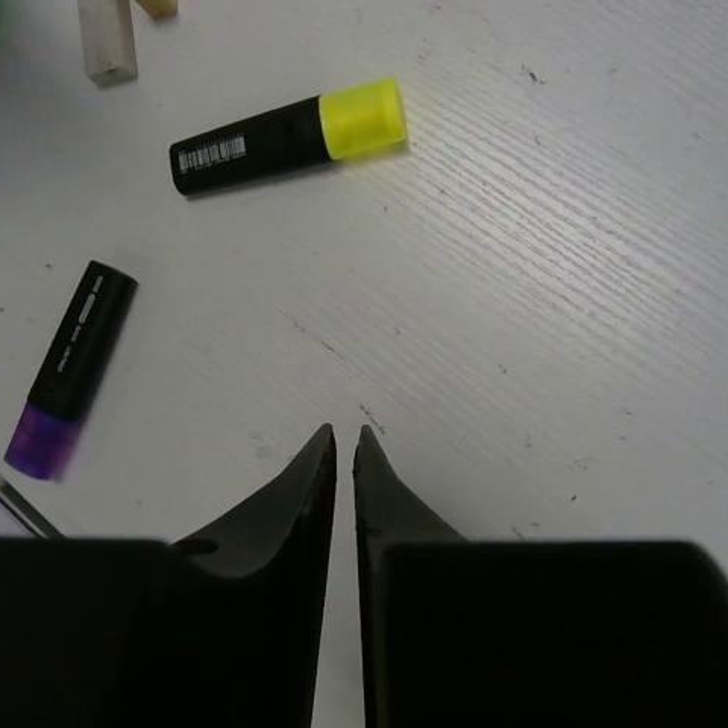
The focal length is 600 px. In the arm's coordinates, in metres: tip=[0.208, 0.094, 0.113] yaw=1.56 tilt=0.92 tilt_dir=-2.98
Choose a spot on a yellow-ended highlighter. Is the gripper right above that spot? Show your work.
Yellow-ended highlighter: pixel (358, 120)
Going straight down, the gripper lands at: (410, 416)
Error right in the image: about -0.018 m
Error up in the image: about 0.119 m
Image right, in the arm's axes = (cos(yaw), sin(yaw)) = (cos(1.56), sin(1.56)) = (0.011, 1.000)
Image up, in the arm's axes = (-sin(yaw), cos(yaw)) = (-1.000, 0.011)
Move = error right * image right + error up * image up = -0.018 * (0.011, 1.000) + 0.119 * (-1.000, 0.011) = (-0.119, -0.017) m
New position = tip + move = (0.208, 0.094) + (-0.119, -0.017) = (0.089, 0.077) m
Distance to move = sqrt((-0.119)^2 + (-0.017)^2) = 0.120 m
Lined up (within 0.02 m)? 0.120 >= 0.02, so no
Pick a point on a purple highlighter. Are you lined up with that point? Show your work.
Purple highlighter: pixel (64, 387)
Going straight down, the gripper lands at: (410, 416)
Error right in the image: about -0.158 m
Error up in the image: about 0.010 m
Image right, in the arm's axes = (cos(yaw), sin(yaw)) = (cos(1.56), sin(1.56)) = (0.011, 1.000)
Image up, in the arm's axes = (-sin(yaw), cos(yaw)) = (-1.000, 0.011)
Move = error right * image right + error up * image up = -0.158 * (0.011, 1.000) + 0.010 * (-1.000, 0.011) = (-0.012, -0.158) m
New position = tip + move = (0.208, 0.094) + (-0.012, -0.158) = (0.196, -0.064) m
Distance to move = sqrt((-0.012)^2 + (-0.158)^2) = 0.158 m
Lined up (within 0.02 m)? 0.158 >= 0.02, so no
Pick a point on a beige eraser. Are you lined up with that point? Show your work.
Beige eraser: pixel (105, 26)
Going straight down, the gripper lands at: (410, 416)
Error right in the image: about -0.139 m
Error up in the image: about 0.176 m
Image right, in the arm's axes = (cos(yaw), sin(yaw)) = (cos(1.56), sin(1.56)) = (0.011, 1.000)
Image up, in the arm's axes = (-sin(yaw), cos(yaw)) = (-1.000, 0.011)
Move = error right * image right + error up * image up = -0.139 * (0.011, 1.000) + 0.176 * (-1.000, 0.011) = (-0.178, -0.137) m
New position = tip + move = (0.208, 0.094) + (-0.178, -0.137) = (0.030, -0.043) m
Distance to move = sqrt((-0.178)^2 + (-0.137)^2) = 0.225 m
Lined up (within 0.02 m)? 0.225 >= 0.02, so no
